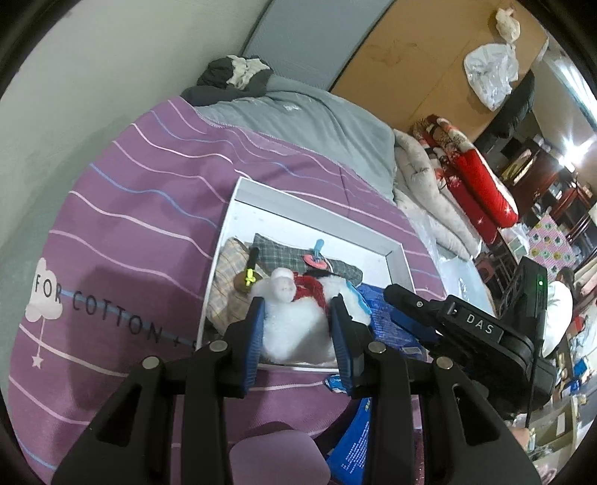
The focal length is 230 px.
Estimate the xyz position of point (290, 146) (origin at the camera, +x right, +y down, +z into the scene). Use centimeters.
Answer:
(-0.9, -17.5, 37.7)

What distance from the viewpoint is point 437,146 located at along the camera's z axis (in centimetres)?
71.7

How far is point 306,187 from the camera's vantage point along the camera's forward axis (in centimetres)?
32.9

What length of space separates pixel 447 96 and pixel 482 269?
1.75 m

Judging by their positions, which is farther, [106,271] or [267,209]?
[267,209]

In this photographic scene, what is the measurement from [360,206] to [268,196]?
16.8 cm

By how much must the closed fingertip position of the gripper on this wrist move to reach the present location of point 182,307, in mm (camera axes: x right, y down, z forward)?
(-90, 14, 32)

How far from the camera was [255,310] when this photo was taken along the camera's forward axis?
0.344 ft

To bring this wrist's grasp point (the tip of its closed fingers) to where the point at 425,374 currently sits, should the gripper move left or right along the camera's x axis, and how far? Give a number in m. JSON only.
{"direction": "right", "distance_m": 0.047}

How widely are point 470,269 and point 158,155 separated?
4.026 feet

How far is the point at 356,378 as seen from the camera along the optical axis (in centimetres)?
6.8

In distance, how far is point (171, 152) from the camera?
234 millimetres

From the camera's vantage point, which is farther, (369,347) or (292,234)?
(292,234)

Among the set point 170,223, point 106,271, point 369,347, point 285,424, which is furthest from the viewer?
point 170,223

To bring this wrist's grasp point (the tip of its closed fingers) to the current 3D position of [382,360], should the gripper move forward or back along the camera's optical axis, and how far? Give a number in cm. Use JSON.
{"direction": "back", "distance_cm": 6.1}

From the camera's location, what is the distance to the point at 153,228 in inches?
6.73

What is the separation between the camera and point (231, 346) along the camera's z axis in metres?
0.08

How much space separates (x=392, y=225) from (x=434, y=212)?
18.39 inches

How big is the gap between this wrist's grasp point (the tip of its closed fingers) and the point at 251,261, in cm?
7.0

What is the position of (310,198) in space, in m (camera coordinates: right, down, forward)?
(0.020, -0.067, 0.319)

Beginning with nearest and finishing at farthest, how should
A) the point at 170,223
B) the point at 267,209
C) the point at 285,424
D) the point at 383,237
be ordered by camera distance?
the point at 285,424
the point at 170,223
the point at 267,209
the point at 383,237

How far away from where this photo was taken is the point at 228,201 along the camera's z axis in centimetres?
25.2

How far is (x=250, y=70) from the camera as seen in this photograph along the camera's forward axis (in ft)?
2.03

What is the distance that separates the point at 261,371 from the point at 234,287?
7.5 cm

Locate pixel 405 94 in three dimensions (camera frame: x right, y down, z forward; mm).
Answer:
(493, -686, 789)

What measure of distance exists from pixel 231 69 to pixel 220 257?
0.70 m

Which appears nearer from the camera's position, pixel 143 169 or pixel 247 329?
pixel 247 329
